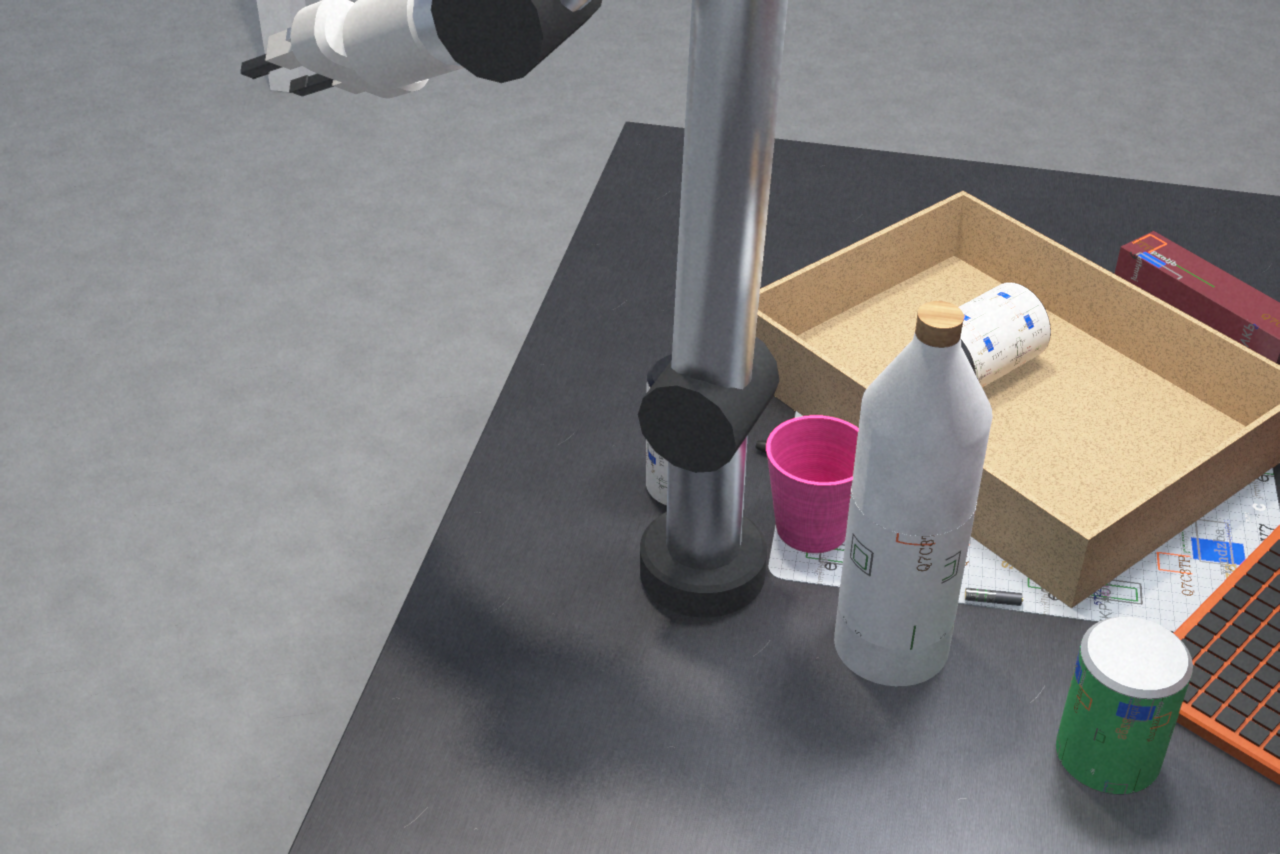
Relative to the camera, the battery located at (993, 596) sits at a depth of 4.2 feet.
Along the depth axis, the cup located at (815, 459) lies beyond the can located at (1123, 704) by 0.9 feet.
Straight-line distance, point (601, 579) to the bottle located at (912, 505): 1.0 feet.
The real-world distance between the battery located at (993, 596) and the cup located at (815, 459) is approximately 0.6 feet.
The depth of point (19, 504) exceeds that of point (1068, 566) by 4.3 feet.
